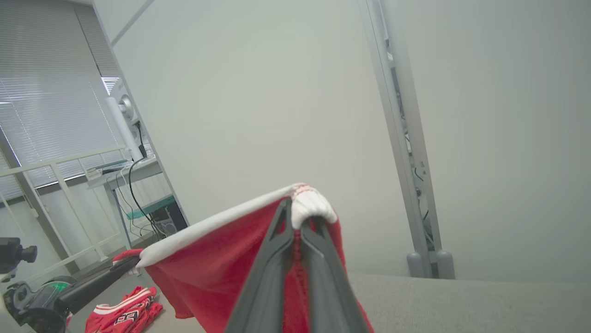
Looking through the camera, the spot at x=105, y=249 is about 214.1 cm away.
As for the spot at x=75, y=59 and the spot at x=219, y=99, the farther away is the spot at x=75, y=59.
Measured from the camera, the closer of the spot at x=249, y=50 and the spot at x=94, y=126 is the spot at x=249, y=50.
